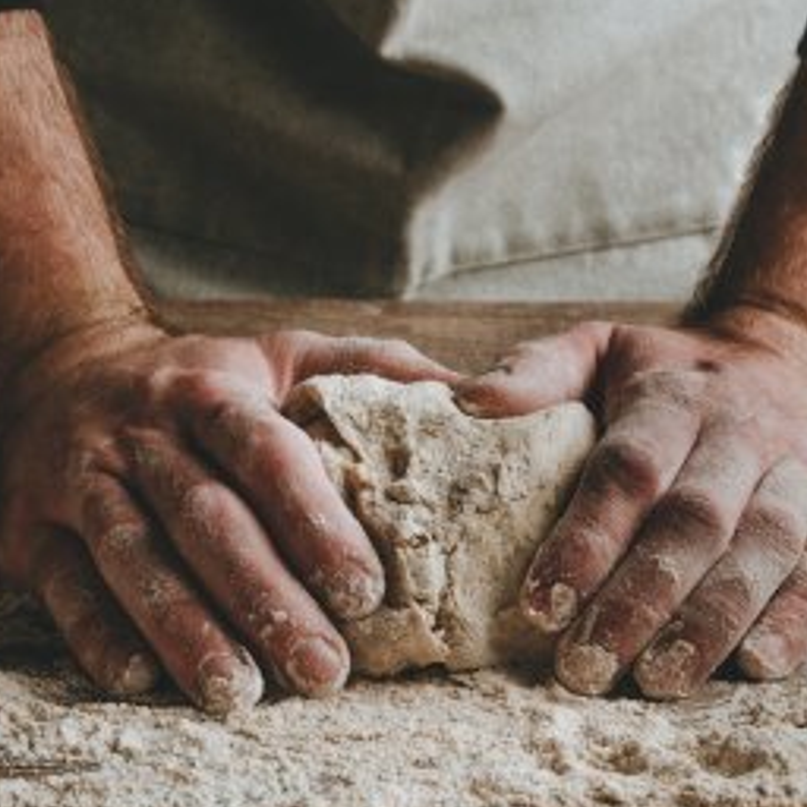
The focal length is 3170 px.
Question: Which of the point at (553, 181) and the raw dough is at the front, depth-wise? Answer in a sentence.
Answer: The raw dough is closer to the camera.

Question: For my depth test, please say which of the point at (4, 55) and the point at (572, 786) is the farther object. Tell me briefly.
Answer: The point at (4, 55), by depth.

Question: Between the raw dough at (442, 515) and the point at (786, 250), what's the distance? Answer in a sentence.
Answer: I'd say 7.3 inches.

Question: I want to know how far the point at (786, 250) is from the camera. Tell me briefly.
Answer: About 41.4 inches from the camera.

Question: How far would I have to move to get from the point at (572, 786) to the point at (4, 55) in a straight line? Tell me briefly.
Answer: Around 13.5 inches.

